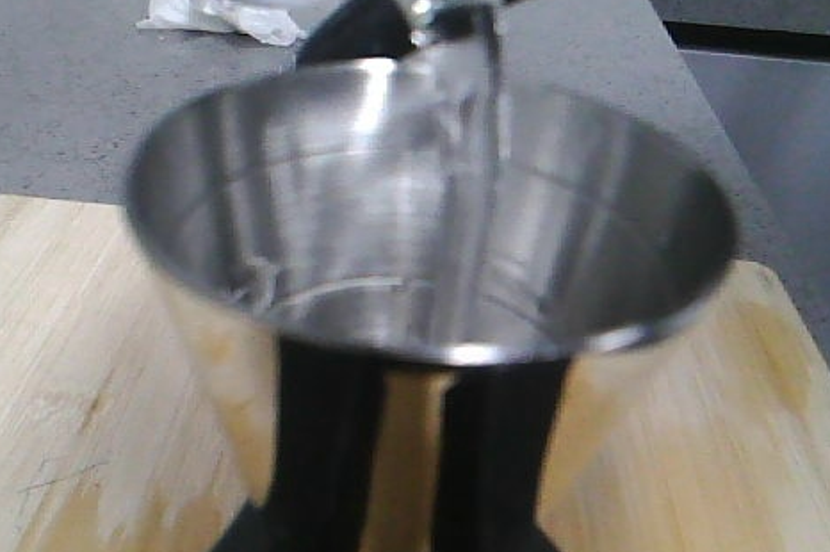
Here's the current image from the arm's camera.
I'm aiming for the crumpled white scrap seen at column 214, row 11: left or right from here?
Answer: Going by the photo, left.
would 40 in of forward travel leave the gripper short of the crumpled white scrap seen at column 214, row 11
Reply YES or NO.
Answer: NO.
